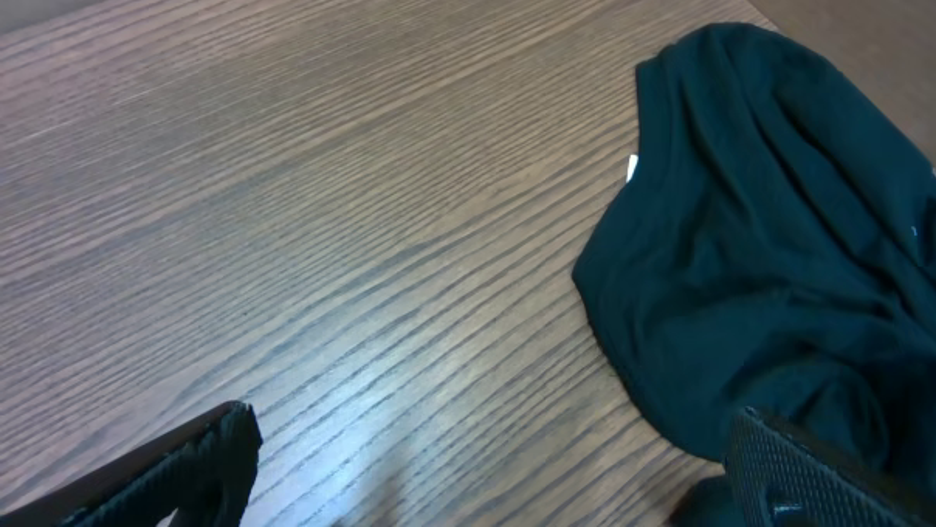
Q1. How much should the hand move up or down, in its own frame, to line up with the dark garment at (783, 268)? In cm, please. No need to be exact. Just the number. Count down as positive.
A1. 5

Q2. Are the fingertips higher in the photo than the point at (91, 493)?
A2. yes

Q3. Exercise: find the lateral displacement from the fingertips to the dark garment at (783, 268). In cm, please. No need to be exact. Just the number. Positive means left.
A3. -16

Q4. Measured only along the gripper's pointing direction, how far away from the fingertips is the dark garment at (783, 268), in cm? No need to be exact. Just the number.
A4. 17

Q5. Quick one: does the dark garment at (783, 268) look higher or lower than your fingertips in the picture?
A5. higher

